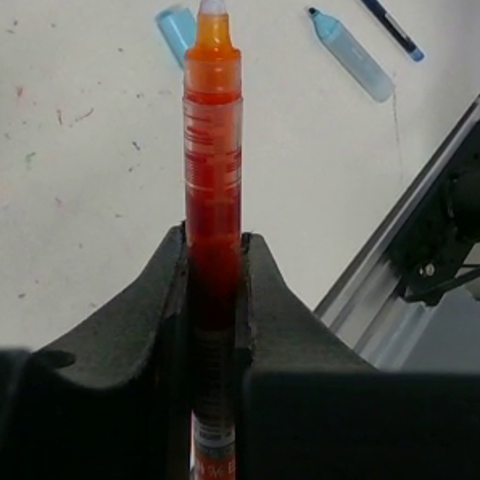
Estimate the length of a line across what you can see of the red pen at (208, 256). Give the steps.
Actual size ~ 1.0 cm
Endpoints: (187, 256), (242, 256)
Apparent size = 242 - 187 = 55 px
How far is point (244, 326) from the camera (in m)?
0.09
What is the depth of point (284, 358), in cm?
7.8
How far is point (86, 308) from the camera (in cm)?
37.4
